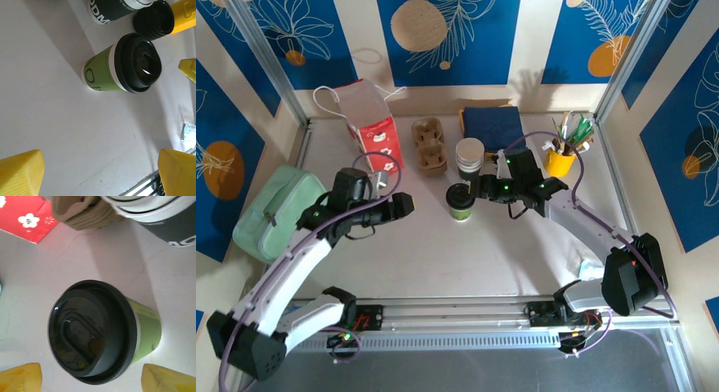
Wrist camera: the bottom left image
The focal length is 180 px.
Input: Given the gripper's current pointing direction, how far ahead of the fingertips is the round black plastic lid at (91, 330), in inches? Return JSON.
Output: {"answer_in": 1.9}
